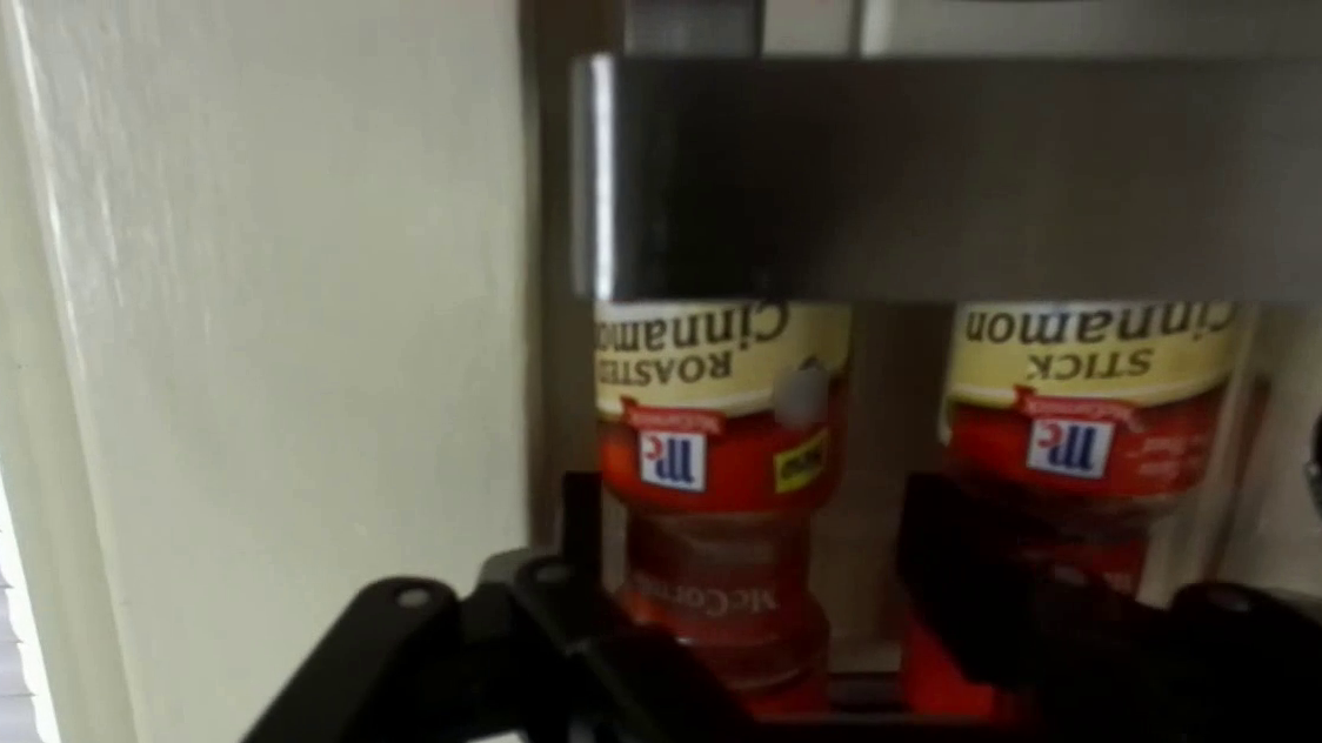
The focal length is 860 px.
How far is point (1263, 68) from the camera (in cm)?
8.7
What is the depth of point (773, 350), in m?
0.131
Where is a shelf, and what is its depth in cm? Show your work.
Location: (939, 175)
Opposite edges: (953, 301), (955, 60)
Apparent size = sqrt((955 - 953)**2 + (301 - 60)**2) = 241 px
Physical size ~ 2.4 cm
Distance from the camera = focal length * physical size / apparent size = 860 * 2.4 / 241 = 8.6 cm
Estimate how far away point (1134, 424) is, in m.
0.136
